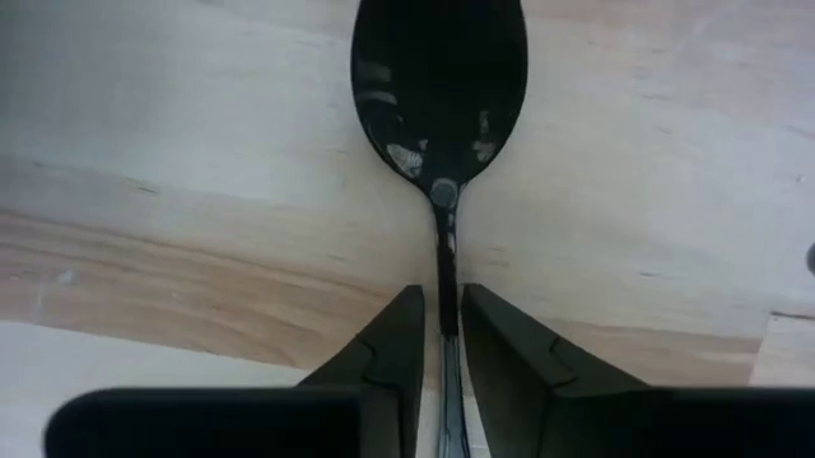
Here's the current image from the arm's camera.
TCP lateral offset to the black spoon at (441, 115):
0.3 centimetres to the left.
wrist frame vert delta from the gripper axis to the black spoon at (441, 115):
4.8 centimetres up.
